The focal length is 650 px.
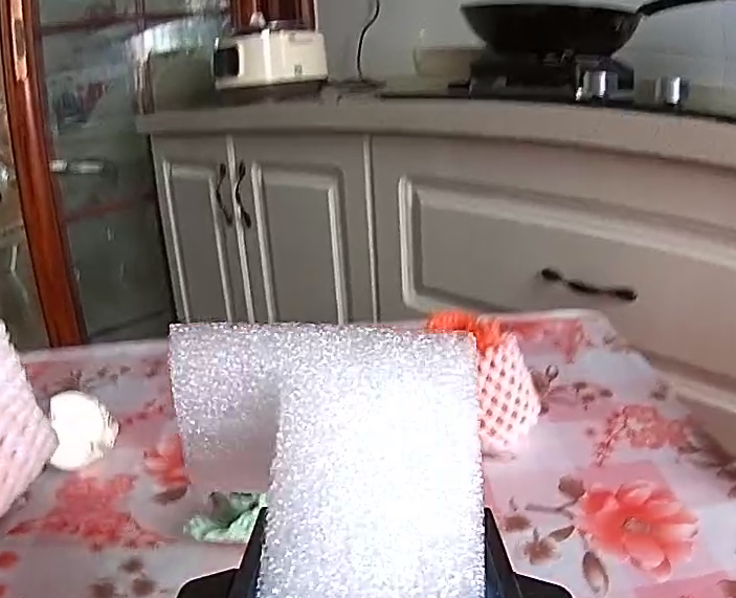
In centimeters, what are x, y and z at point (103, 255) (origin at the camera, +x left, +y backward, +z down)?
(73.4, -169.4, -13.5)

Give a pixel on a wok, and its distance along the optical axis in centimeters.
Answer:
(558,21), 89.6 centimeters

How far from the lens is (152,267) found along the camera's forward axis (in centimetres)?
181.7

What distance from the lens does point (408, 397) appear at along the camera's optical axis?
0.12 metres

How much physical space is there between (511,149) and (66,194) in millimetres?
1255

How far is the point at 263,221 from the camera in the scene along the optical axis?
1.24 meters

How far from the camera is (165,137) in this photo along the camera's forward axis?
56.82 inches

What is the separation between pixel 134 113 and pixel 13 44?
42.5cm

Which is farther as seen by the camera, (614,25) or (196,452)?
(614,25)

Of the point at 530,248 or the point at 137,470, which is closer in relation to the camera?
the point at 137,470

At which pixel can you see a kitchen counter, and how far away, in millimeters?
(683, 140), 592 millimeters

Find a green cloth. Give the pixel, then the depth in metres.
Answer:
[226,511], 0.373 metres

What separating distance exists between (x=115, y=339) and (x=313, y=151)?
3.328ft

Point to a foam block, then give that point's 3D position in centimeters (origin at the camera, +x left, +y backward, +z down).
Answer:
(221, 393), at (2.9, -12.6, 1.8)

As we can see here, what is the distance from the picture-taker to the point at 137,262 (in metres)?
1.78

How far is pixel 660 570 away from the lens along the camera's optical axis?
30.0 cm

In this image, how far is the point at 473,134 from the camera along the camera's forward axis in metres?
0.79

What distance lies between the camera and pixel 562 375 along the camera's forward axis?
51.9 centimetres

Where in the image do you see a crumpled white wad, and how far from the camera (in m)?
[82, 429], 0.408 m

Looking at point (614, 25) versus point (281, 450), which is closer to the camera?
point (281, 450)

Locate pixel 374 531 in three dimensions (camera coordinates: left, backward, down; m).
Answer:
(-0.001, -0.100, 0.038)

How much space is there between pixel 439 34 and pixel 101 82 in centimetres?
88.5

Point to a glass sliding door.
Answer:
[53,97]
